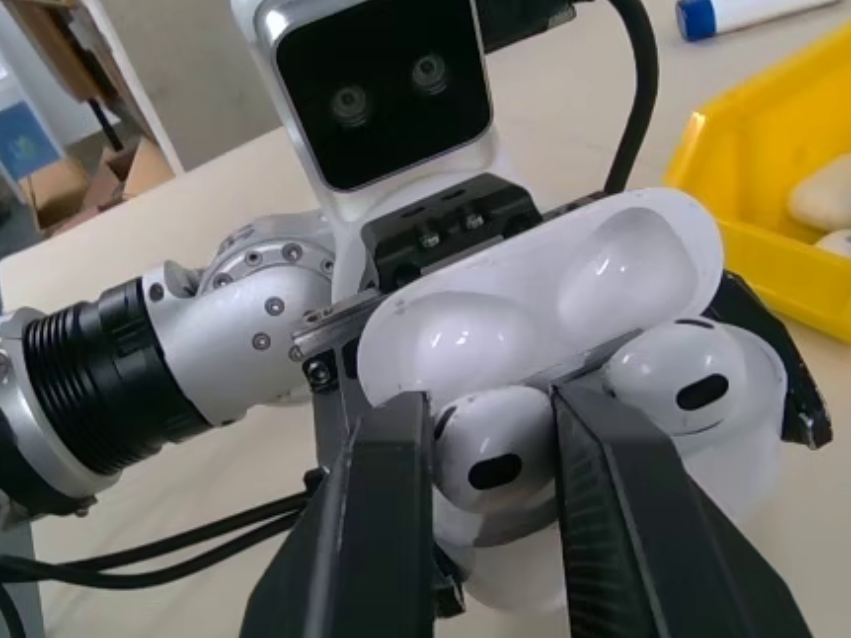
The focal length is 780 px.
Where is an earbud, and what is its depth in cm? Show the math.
Location: (682, 372)
Edge pixels: (642, 335), (724, 417)
Span in the image = √((724 − 642)² + (417 − 335)²) = 116 px
Real span ≈ 1.6 cm
Distance = focal length × real span / span in the image = 780 × 1.6 / 116 = 10.8 cm
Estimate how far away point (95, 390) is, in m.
0.233
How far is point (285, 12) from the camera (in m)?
0.149
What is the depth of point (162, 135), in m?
1.090
